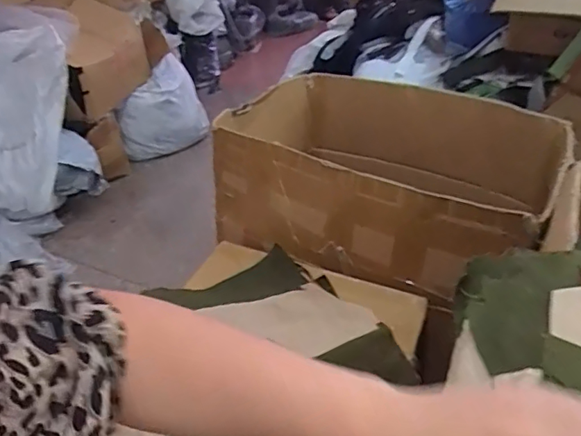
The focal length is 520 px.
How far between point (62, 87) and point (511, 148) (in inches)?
65.33

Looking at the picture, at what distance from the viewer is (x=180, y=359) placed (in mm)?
322

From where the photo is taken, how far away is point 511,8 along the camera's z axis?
1.522m

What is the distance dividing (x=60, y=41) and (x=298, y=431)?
2.017 m

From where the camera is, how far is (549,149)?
1.154 m

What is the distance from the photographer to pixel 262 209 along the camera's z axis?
1.042 meters

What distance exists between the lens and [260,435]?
315 mm

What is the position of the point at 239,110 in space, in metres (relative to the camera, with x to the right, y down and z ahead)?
(-0.116, -0.242, 1.173)

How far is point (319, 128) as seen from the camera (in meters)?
1.405

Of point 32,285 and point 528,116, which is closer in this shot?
point 32,285

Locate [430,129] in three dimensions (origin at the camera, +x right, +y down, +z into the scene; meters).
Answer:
(0.355, -0.225, 1.332)

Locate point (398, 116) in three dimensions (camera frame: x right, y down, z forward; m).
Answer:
(0.277, -0.261, 1.344)

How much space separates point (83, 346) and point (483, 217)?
2.204ft

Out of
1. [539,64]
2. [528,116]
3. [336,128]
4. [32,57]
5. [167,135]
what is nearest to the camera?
[528,116]

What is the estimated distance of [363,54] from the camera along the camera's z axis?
2.157 meters

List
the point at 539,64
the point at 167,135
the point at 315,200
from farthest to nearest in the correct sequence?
the point at 167,135 > the point at 539,64 > the point at 315,200

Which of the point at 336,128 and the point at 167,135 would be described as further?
the point at 167,135

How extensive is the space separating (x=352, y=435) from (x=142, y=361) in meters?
0.136

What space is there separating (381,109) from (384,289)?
622 millimetres

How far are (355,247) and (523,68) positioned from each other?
1.112 m

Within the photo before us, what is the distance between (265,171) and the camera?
1.019m

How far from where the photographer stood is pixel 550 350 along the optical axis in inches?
16.02

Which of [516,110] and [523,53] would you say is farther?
[523,53]
